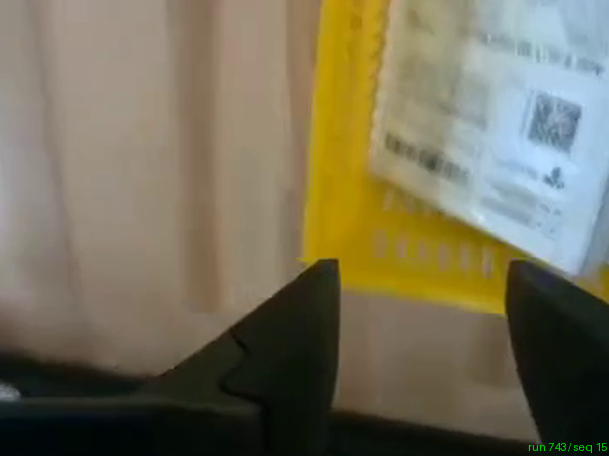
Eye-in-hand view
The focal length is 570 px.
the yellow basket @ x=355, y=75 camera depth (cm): 16.9
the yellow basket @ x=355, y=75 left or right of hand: left
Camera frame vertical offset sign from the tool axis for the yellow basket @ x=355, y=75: up
